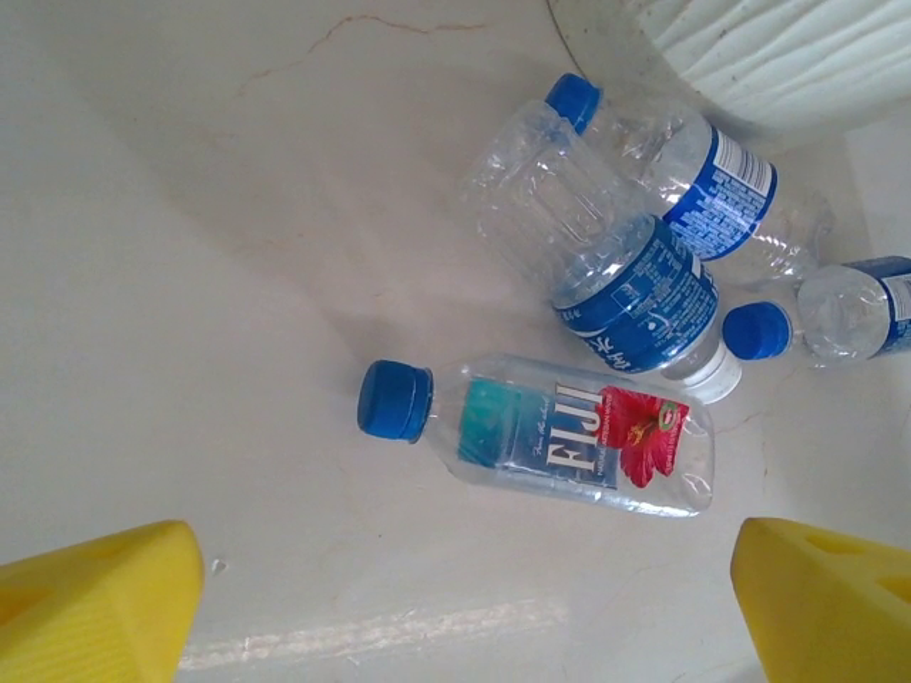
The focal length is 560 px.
Measured from the camera, the red-flower bottle at column 514, row 423 is two hundred seventeen millimetres away.
The physical width of the red-flower bottle at column 514, row 423 comes out to fifty-one millimetres.
